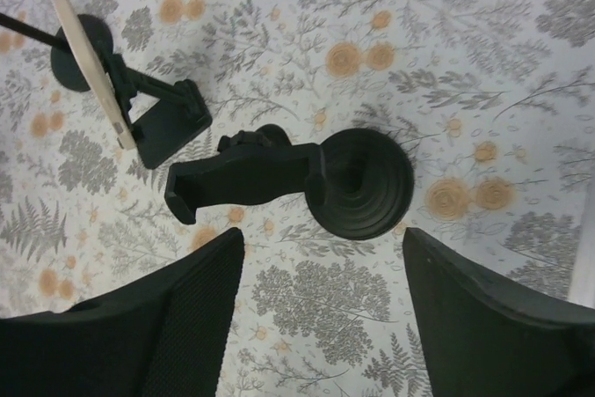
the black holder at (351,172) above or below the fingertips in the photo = above
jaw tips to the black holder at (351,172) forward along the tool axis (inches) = 7
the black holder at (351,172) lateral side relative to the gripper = right
